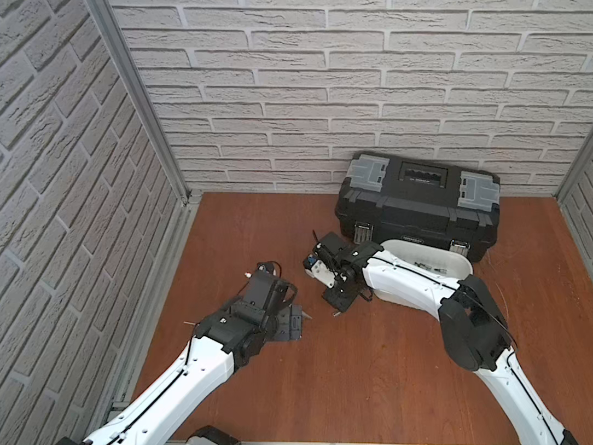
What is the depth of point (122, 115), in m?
0.94
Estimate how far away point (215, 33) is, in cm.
89.1
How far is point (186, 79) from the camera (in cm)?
97.3
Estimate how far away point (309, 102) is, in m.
1.02
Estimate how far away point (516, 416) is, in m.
0.65
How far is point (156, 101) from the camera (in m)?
1.02
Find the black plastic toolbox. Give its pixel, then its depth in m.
(382, 197), 0.978 m
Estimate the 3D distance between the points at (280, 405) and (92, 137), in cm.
68.9
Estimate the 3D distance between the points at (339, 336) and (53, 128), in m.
0.71
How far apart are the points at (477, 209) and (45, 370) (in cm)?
93.8
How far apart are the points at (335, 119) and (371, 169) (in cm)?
17.3
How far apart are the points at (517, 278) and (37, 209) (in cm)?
105.3
